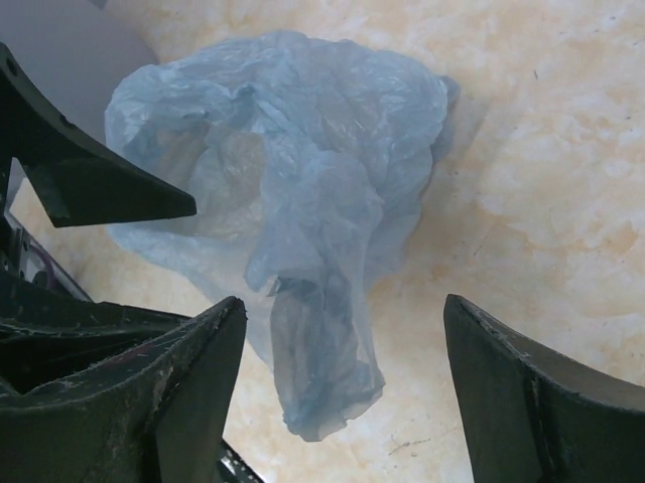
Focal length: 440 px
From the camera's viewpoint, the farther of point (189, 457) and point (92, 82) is point (92, 82).
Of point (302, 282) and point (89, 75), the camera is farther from point (89, 75).
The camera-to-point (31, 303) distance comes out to 153 millimetres.
